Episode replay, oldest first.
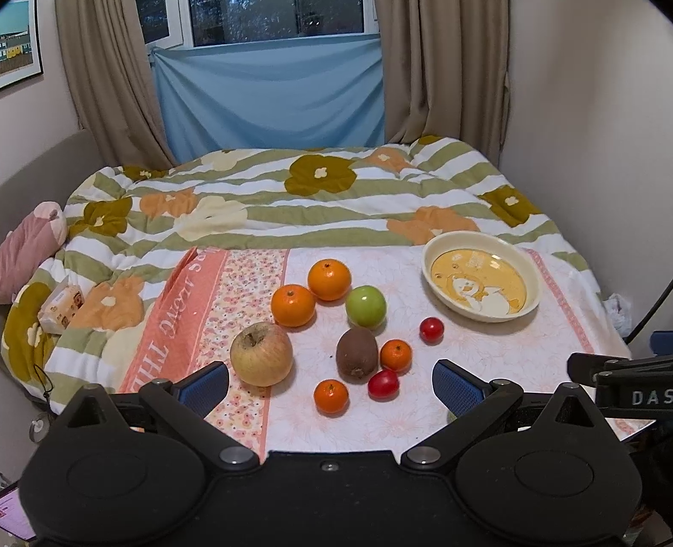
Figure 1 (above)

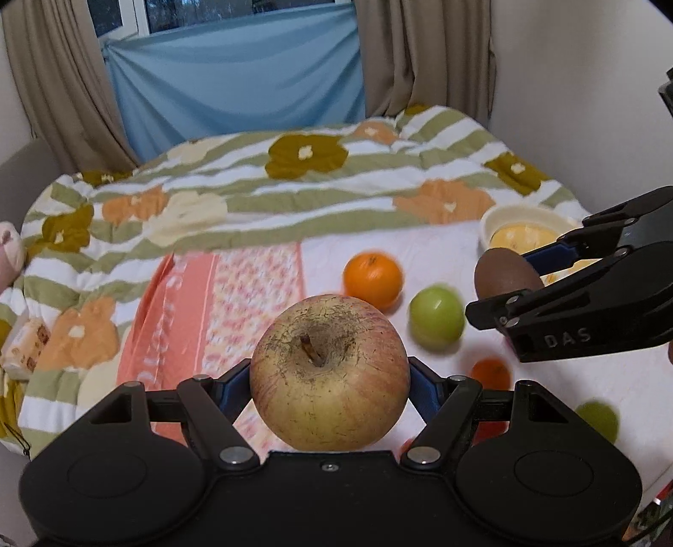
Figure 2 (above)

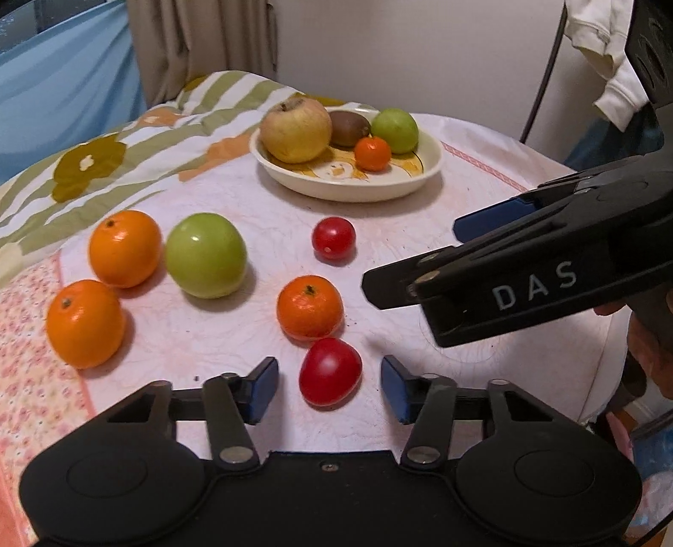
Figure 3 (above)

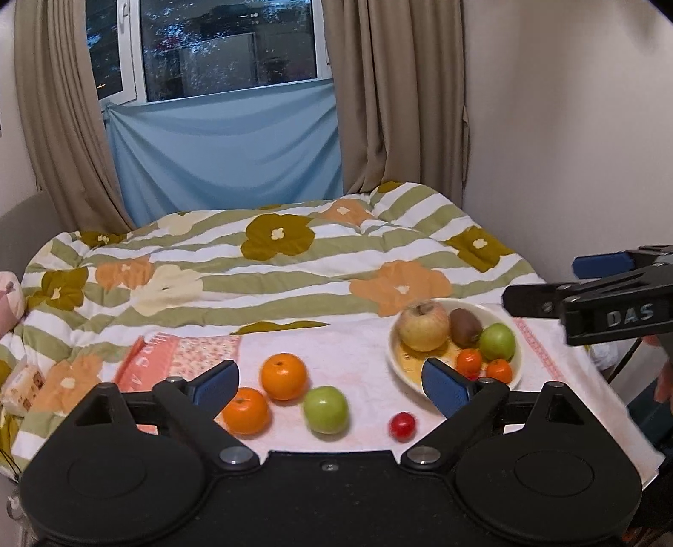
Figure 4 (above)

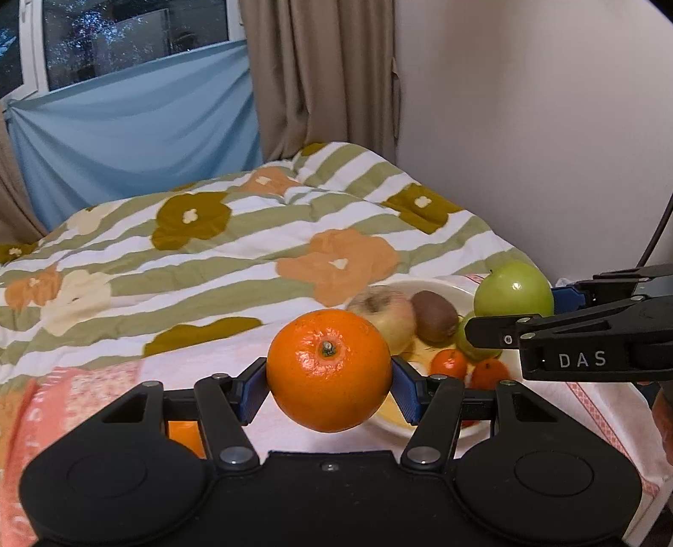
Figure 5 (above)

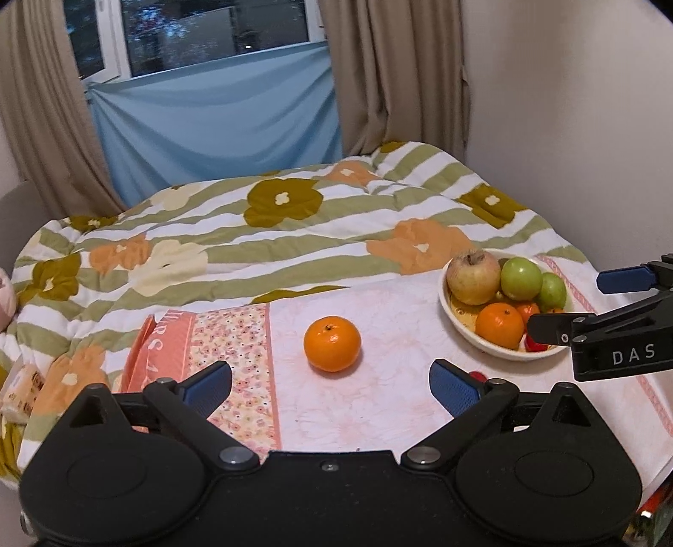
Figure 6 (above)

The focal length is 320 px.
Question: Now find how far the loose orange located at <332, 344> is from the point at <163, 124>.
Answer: 1.41 meters

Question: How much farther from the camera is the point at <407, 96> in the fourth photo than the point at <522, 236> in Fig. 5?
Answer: 0.26 meters

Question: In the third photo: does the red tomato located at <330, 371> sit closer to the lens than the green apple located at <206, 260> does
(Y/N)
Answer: Y

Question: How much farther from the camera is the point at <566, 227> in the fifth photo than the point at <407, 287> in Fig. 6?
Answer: 0.32 meters

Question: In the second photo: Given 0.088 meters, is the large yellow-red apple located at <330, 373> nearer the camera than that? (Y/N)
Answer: N

